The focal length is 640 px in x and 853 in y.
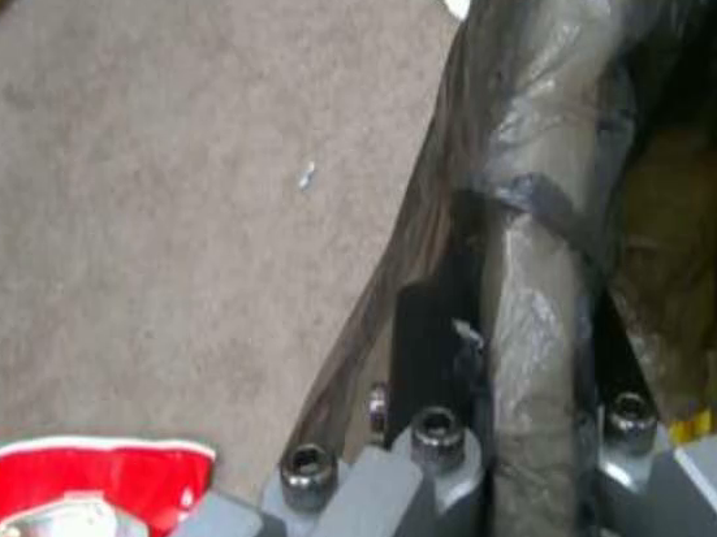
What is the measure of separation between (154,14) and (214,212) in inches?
8.42

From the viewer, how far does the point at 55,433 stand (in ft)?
1.708

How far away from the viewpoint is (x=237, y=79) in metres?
0.656

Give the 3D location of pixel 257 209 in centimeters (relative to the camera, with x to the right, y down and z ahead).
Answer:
(-9.2, -4.0, 59.1)

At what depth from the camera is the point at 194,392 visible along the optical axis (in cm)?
53.6

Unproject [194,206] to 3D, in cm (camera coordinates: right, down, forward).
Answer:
(-14.9, -4.2, 59.6)

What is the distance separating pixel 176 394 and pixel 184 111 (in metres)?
0.222

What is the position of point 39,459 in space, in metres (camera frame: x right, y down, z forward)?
(-0.231, 0.105, 0.479)

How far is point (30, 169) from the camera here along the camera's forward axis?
617 millimetres

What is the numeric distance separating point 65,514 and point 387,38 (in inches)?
17.64

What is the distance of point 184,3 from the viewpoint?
70.5 cm

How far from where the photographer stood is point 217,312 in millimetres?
567

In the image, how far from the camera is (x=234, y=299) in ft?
1.870

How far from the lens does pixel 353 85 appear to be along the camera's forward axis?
25.60 inches

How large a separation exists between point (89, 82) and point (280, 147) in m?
0.207

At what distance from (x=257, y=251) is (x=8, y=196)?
0.776ft

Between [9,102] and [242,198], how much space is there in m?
0.254

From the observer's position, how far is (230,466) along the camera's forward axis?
0.506 metres
